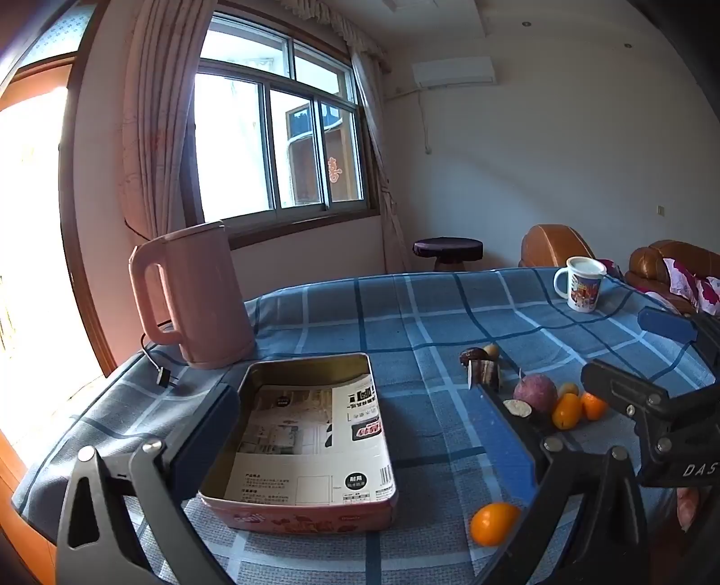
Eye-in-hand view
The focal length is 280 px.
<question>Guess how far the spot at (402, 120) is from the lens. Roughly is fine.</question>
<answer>89 in</answer>
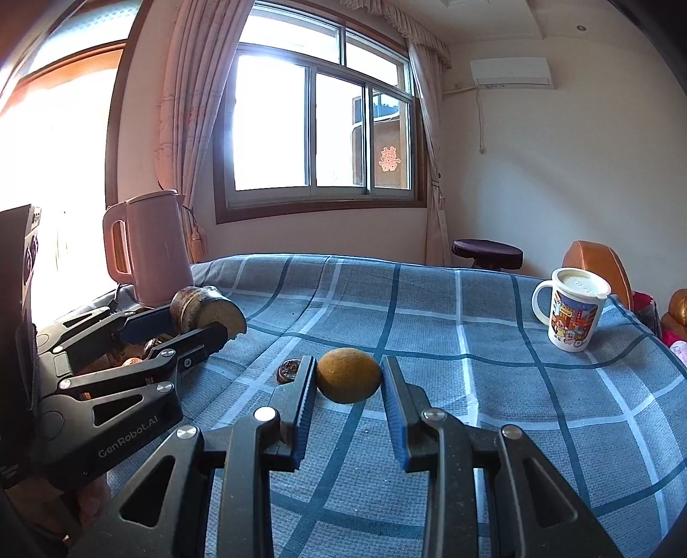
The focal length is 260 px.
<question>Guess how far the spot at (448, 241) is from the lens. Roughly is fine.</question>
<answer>92 in</answer>
